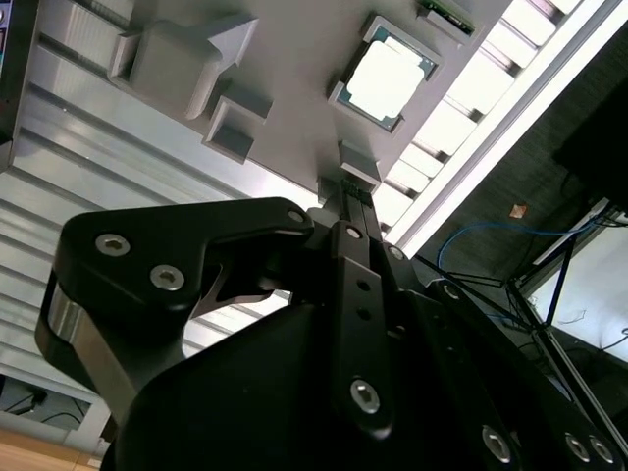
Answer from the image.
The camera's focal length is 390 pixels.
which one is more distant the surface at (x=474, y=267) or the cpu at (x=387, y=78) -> The surface at (x=474, y=267).
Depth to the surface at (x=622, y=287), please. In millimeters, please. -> 1277 mm.
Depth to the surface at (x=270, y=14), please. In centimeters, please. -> 25.9 cm.
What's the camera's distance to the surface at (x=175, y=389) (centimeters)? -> 5.9 cm.
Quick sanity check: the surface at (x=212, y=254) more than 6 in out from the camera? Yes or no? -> No.
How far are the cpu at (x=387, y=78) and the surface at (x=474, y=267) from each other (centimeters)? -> 129.3 cm.
